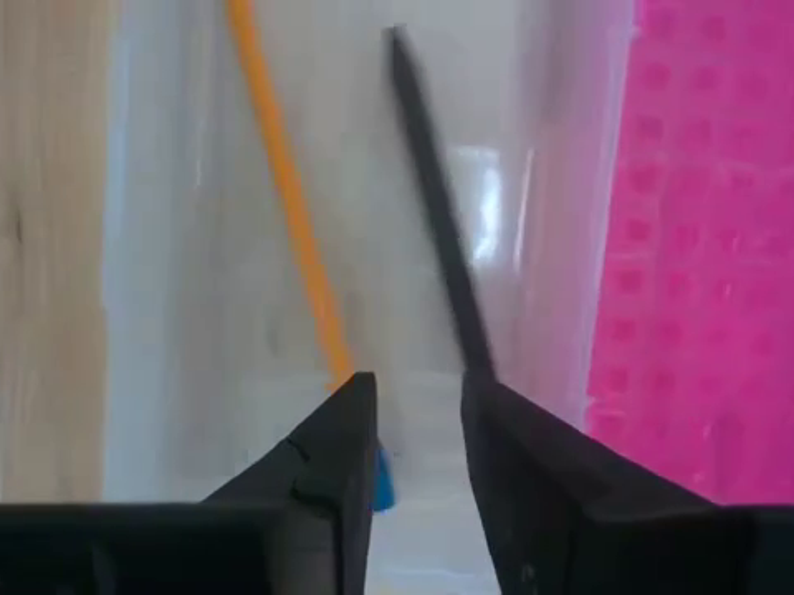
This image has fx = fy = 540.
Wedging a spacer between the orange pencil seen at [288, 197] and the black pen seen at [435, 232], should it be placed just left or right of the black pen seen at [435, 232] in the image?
Left
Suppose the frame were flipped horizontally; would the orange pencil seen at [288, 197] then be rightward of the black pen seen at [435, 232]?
Yes
